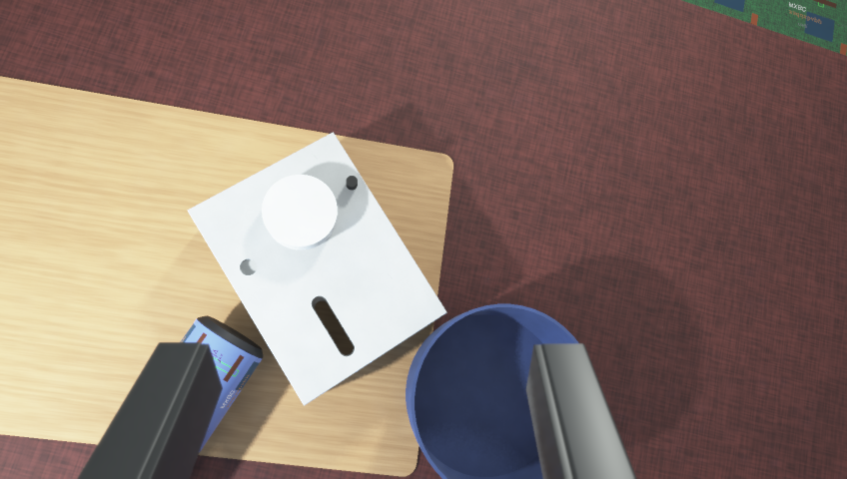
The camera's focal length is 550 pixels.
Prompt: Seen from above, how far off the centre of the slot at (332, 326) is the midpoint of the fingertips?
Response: Around 0.8 in

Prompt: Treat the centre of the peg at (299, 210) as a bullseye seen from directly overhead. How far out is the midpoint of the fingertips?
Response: Around 4.0 in

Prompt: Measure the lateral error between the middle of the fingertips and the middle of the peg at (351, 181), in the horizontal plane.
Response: Around 4.7 in

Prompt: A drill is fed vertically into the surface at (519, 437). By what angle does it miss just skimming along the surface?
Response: Around 90°

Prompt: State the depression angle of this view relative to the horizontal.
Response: Around 77°

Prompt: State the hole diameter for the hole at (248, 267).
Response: Around 0.5 in

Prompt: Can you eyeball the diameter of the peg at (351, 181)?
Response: Around 0.3 in

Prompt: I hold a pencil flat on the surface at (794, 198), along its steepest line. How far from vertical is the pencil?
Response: Around 90°

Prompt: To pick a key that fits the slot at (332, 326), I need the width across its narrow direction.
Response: Around 0.4 in

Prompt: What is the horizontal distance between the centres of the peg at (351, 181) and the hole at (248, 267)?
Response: Around 3.7 in

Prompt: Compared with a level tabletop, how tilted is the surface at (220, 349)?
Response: Around 7°

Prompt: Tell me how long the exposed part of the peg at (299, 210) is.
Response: Around 0.6 in

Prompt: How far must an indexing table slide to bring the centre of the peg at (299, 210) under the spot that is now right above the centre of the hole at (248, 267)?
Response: Around 2.0 in

